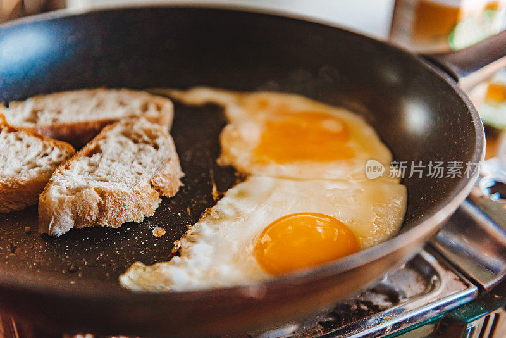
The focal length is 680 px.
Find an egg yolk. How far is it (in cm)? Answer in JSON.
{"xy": [303, 242], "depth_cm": 26.2}
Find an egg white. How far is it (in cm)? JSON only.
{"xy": [253, 214], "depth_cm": 27.7}
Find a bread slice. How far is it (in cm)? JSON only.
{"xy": [112, 179], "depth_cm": 28.4}
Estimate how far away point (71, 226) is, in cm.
26.9
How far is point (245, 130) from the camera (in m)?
0.33
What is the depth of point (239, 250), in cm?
25.9
